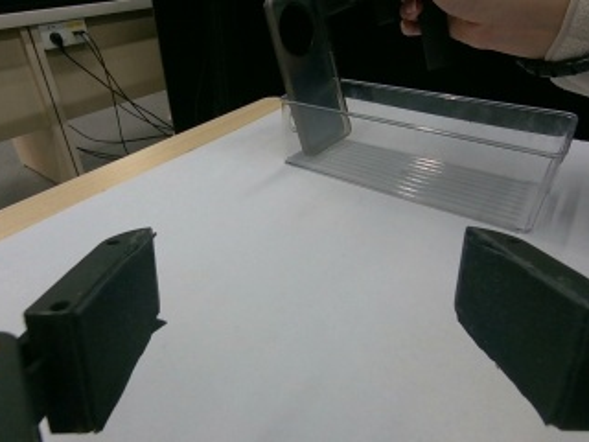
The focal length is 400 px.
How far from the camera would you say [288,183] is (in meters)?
0.415

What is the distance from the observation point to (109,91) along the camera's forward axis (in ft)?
5.254

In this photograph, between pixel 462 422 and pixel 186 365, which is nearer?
pixel 462 422

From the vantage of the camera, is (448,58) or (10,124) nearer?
(448,58)

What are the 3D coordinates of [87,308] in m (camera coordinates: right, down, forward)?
(-0.034, 0.015, 0.064)

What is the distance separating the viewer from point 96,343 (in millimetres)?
67

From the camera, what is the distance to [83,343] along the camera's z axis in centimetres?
6.3

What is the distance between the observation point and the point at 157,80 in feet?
5.677

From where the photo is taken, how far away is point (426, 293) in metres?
0.284

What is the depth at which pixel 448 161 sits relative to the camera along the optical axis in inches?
13.89

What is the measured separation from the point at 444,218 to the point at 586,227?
11.3 cm

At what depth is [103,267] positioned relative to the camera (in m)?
0.075

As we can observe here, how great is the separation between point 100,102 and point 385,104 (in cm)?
151.5

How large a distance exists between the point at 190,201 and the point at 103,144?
1.885 m

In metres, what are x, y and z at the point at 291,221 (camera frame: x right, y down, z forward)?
(-0.003, 0.001, 0.358)

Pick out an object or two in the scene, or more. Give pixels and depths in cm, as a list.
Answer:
- tray (473, 113): 38.9 cm
- panel (313, 87): 42.0 cm

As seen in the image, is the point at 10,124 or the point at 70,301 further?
the point at 10,124

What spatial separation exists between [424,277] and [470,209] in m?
0.099
